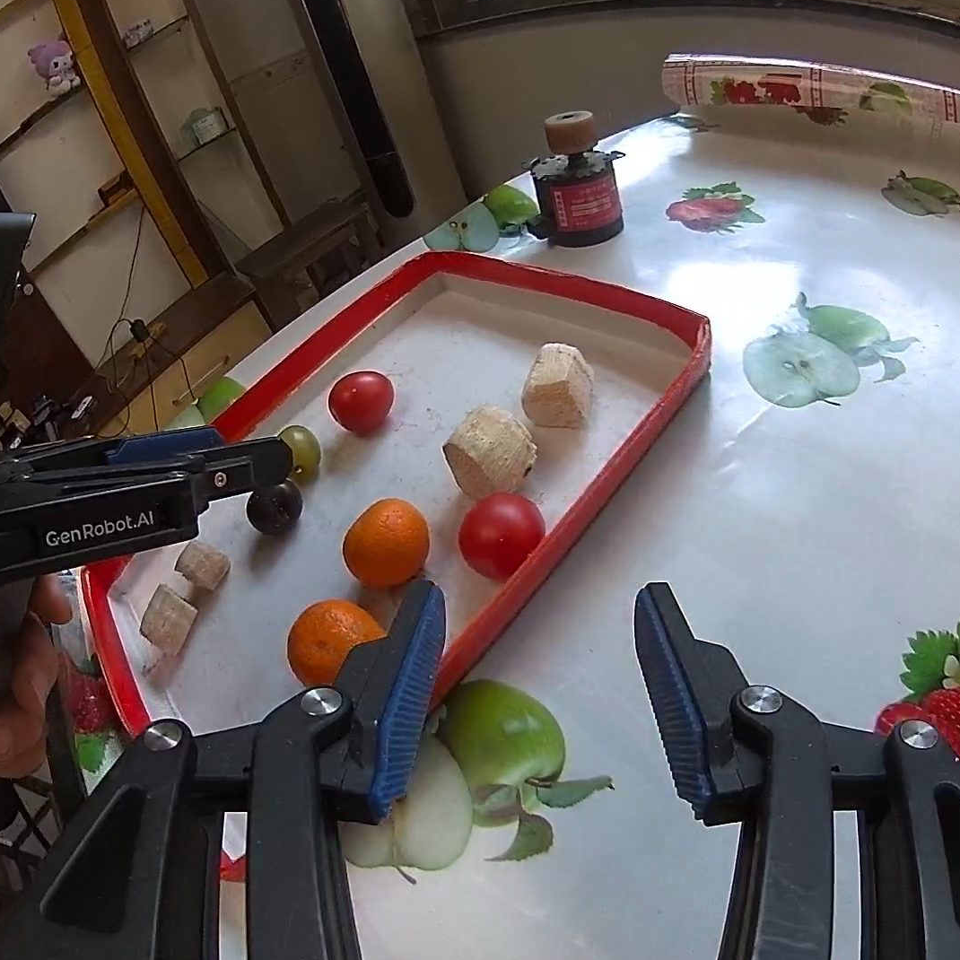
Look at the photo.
the orange located at (x=388, y=542)–the beige chunk located at (x=488, y=453) distance (mm):
51
the beige chunk located at (x=488, y=453) grasp width (mm):
33
the red tomato located at (x=503, y=526) width across (mm):
32
